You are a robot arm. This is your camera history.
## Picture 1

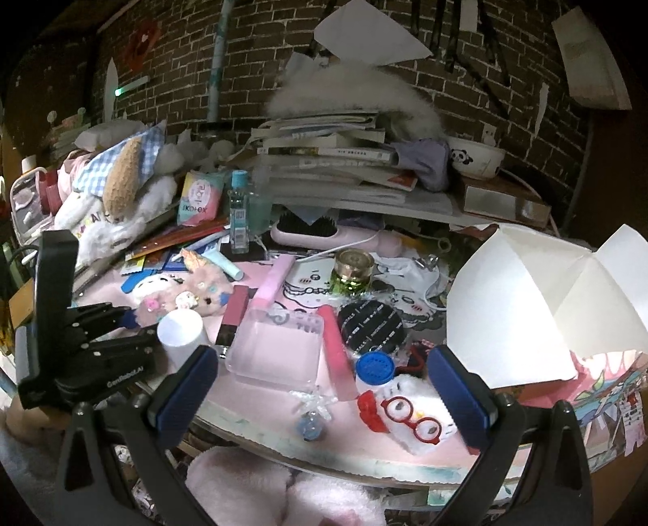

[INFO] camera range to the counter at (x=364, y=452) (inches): 6
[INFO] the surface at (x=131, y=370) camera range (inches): 5
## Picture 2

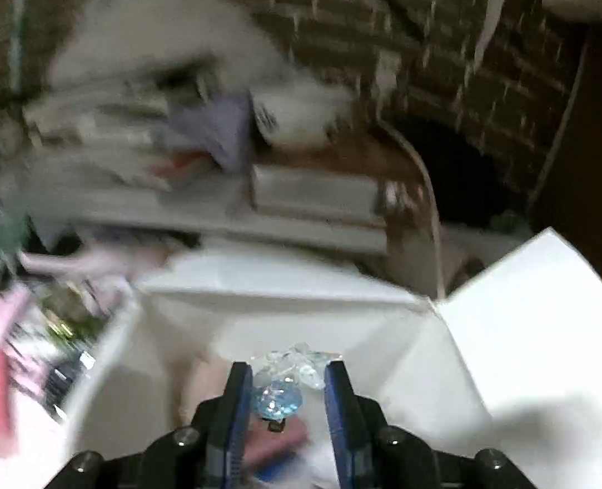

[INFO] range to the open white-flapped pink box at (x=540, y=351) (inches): 4
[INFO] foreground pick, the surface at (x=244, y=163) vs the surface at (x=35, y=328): surface at (x=35, y=328)
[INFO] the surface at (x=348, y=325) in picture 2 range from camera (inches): 7
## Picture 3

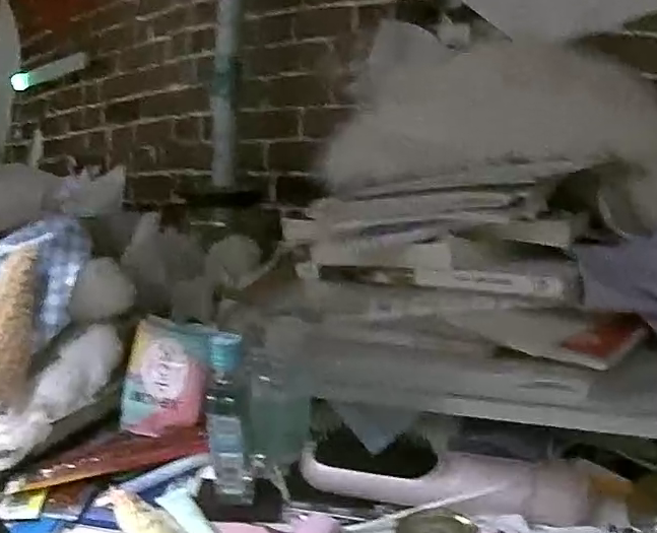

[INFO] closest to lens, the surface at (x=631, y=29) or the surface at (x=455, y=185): surface at (x=455, y=185)
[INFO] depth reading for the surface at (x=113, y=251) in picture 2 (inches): 13
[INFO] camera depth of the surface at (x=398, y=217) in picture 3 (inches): 19
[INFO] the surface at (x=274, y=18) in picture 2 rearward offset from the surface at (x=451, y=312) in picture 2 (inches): 14
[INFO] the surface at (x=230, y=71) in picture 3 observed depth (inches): 33
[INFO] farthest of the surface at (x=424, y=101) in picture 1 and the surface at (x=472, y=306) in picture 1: surface at (x=424, y=101) in picture 1
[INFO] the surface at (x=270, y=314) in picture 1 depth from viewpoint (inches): 10
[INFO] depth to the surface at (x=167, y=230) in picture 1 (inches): 14
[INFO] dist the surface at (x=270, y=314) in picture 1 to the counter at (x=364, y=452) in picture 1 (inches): 6
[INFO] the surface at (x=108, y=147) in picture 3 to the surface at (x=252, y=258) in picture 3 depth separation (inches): 18
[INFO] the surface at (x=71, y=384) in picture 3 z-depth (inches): 17
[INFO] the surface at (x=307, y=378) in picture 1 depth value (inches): 8
